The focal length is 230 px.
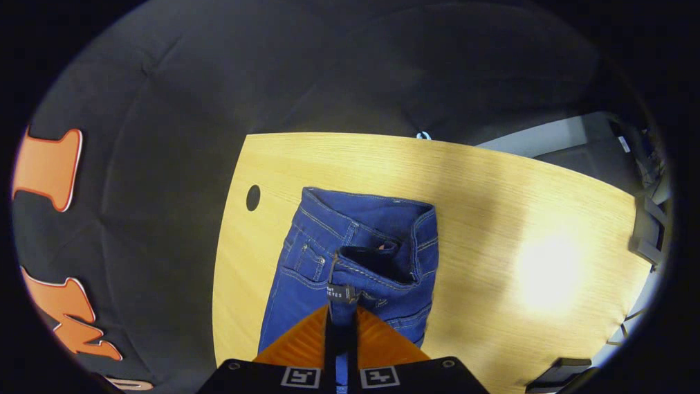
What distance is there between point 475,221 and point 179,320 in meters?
0.63

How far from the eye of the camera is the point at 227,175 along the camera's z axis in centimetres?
43.0

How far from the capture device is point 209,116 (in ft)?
1.11

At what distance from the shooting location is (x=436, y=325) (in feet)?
0.51

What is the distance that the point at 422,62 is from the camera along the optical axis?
48.4 centimetres

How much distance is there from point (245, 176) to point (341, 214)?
0.889 ft

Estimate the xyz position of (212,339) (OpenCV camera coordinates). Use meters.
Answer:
(-0.408, 0.474, 0.426)

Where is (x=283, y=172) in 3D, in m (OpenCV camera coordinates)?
(-0.105, -0.046, 0.338)

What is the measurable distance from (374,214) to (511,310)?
6.69 inches

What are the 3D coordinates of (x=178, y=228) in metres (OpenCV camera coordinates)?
(-0.338, 0.062, 0.335)

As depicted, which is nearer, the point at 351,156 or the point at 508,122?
the point at 351,156

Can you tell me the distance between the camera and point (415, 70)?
50.7cm

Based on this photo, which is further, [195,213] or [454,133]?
[454,133]

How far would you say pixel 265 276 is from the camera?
1.010 feet

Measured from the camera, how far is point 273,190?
34.3 centimetres

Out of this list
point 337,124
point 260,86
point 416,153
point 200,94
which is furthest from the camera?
point 337,124

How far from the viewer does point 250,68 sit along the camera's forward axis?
0.34m

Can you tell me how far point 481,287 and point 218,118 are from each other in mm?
507

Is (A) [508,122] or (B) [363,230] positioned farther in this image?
(A) [508,122]

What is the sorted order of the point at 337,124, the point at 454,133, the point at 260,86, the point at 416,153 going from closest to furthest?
the point at 416,153 < the point at 260,86 < the point at 337,124 < the point at 454,133

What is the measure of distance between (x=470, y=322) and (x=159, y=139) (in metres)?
0.51

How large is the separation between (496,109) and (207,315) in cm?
119.2

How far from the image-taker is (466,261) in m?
0.16
